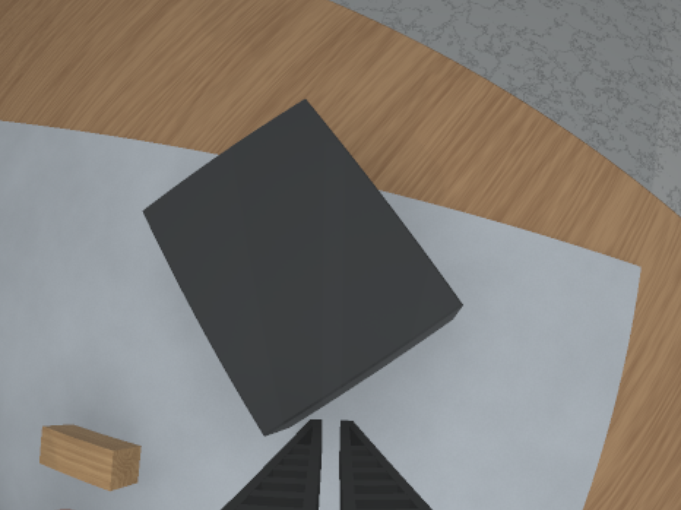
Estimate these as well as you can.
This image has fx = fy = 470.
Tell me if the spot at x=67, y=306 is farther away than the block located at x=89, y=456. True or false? True
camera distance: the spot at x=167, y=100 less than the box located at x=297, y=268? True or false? False
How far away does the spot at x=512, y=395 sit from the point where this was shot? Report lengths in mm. 168 millimetres
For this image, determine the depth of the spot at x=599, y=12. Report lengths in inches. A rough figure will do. 50 inches
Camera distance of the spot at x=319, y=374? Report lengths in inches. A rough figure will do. 6 inches
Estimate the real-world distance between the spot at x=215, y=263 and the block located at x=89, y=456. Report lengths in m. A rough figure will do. 0.10 metres
